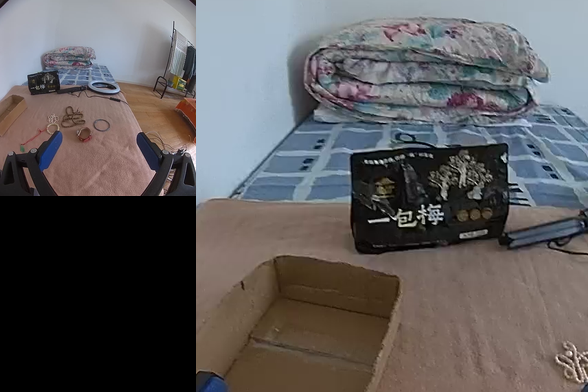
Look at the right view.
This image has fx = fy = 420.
### Tell me which of the folded floral quilt at pixel x=425, y=71 and the open cardboard box at pixel x=302, y=375 sits nearer to the lens.
[A] the open cardboard box
[B] the folded floral quilt
A

### Is the black snack bag at pixel x=430, y=198 small enough across to fit a 0.1 metres opening?
[A] Yes
[B] No
B

### what depth is the black snack bag at pixel x=430, y=198 at
[A] 0.61 metres
[B] 0.31 metres
A

